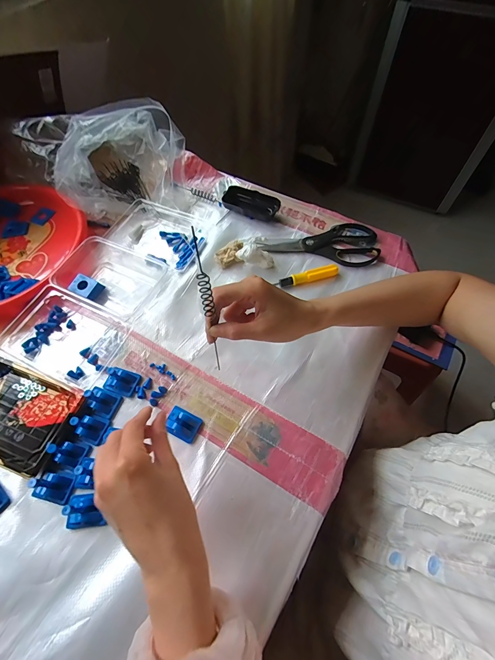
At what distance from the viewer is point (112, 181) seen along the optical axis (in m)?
0.65

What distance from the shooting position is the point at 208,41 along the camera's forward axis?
3.622 feet

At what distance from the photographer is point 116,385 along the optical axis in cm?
41.7

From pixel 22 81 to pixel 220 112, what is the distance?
3.020ft

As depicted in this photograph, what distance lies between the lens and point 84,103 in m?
0.85

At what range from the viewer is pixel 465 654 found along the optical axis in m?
0.23

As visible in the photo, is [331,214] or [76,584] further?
[331,214]

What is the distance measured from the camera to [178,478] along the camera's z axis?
276 mm

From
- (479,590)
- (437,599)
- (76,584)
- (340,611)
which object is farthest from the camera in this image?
(340,611)

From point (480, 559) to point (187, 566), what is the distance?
23.1 cm

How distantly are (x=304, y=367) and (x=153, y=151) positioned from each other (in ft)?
1.63

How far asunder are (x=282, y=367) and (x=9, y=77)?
2.442ft

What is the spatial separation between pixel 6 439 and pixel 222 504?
29.0cm

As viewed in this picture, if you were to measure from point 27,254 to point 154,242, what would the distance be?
0.23 m

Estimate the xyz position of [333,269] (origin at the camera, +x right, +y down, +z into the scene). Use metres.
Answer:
(0.144, -0.101, 0.509)

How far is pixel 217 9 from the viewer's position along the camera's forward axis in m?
1.04

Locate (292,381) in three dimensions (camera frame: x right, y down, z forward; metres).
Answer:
(0.064, 0.073, 0.430)

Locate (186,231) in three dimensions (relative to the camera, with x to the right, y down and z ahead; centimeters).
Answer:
(-11.6, -18.7, 57.7)

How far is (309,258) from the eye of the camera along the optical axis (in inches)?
21.32

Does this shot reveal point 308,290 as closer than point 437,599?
No

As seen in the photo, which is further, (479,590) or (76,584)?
(76,584)

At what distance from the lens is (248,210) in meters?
0.57

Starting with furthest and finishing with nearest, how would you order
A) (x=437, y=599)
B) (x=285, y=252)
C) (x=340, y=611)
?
(x=285, y=252), (x=340, y=611), (x=437, y=599)
